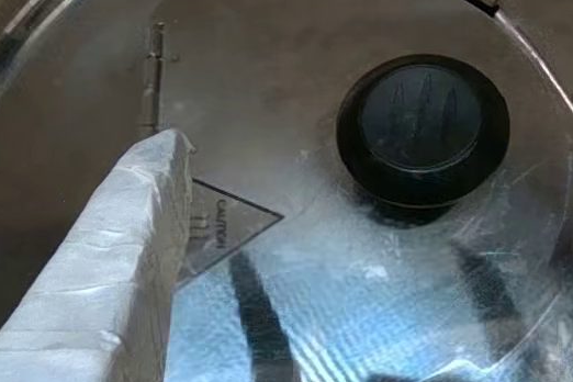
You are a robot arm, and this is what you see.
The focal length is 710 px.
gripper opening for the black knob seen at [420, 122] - 44 millimetres
